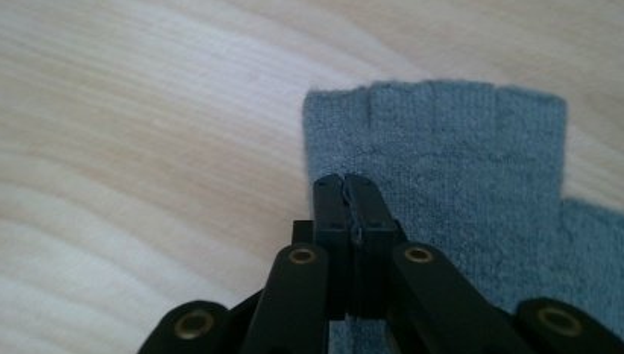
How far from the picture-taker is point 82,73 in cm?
13.5

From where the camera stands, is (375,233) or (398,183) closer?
(375,233)

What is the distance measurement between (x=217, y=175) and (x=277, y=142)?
0.082 ft

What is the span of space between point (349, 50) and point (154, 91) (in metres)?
0.08

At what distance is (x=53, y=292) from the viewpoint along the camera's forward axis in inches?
4.68

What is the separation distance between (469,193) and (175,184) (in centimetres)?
10.1

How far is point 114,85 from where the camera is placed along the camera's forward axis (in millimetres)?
133

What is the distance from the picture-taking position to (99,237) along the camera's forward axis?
121mm

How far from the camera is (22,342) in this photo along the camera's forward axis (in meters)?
0.12

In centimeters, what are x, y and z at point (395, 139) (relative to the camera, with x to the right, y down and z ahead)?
(2.5, -1.1, 10.0)

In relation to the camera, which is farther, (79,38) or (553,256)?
(79,38)

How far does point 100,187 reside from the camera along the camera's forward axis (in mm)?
125

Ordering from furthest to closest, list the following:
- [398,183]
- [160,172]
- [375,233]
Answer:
1. [160,172]
2. [398,183]
3. [375,233]

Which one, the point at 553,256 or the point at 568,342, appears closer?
the point at 568,342

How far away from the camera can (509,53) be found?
122 mm

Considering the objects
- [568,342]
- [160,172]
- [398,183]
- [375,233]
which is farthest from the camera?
[160,172]

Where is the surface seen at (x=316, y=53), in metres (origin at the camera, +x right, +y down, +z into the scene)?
(0.002, -0.048, 0.128)

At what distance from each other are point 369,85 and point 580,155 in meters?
0.08

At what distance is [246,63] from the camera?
0.13m

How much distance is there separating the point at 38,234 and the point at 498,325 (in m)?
0.15

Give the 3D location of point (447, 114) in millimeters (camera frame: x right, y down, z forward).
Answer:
(41, -19, 99)

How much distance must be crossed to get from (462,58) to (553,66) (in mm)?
33

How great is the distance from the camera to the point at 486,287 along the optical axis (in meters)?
0.09
